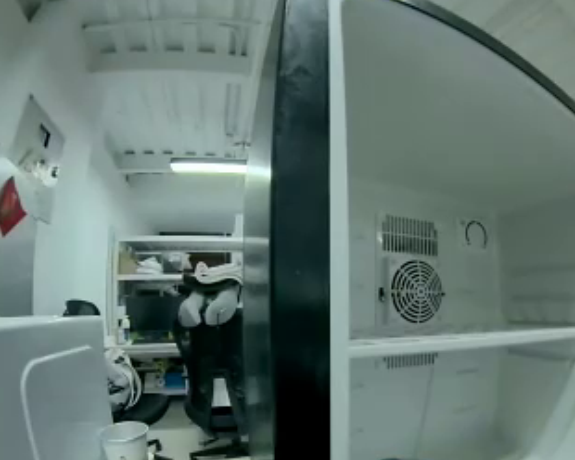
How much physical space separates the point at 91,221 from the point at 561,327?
308.3cm

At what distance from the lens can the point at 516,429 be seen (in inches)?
10.15

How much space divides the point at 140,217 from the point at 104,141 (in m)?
1.112

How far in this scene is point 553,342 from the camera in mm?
252

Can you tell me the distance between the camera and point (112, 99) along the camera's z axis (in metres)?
2.462

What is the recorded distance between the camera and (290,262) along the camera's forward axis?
0.094 meters

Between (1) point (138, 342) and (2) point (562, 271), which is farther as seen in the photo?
(1) point (138, 342)

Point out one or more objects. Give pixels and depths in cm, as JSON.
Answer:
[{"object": "white mug", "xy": [130, 451], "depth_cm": 25.4}, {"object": "round fan vent", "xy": [412, 292], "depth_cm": 31.5}]

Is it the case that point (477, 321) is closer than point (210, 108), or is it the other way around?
point (477, 321)

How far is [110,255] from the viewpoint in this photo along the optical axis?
291.9cm

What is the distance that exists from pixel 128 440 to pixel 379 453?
323 mm

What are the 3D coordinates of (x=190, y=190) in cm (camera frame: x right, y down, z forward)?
(-124.2, -54.2, 369.8)

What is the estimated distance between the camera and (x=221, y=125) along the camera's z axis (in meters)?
3.014

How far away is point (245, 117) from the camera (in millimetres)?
2909

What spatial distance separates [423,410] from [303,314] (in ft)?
1.112

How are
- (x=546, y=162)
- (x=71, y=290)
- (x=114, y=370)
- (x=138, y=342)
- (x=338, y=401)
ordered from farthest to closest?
1. (x=138, y=342)
2. (x=71, y=290)
3. (x=114, y=370)
4. (x=546, y=162)
5. (x=338, y=401)

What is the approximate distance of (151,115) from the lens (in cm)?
279.5

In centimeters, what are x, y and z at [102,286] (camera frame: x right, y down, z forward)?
(-190.2, 46.8, 264.1)
